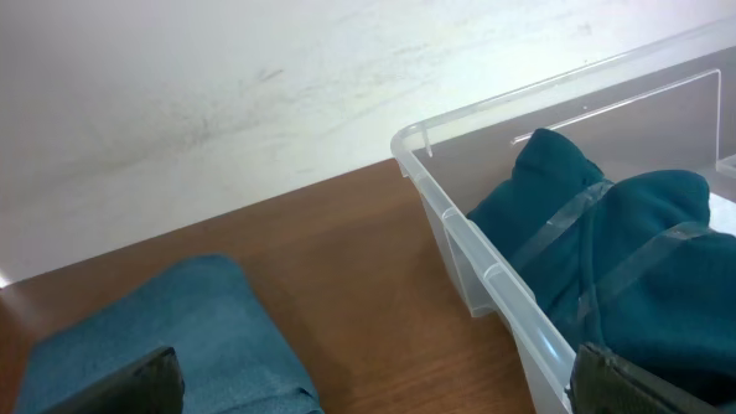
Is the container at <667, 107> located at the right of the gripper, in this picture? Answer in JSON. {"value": true}
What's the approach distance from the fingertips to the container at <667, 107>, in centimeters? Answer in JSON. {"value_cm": 28}
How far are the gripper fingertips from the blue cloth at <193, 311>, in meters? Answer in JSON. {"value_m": 0.28}
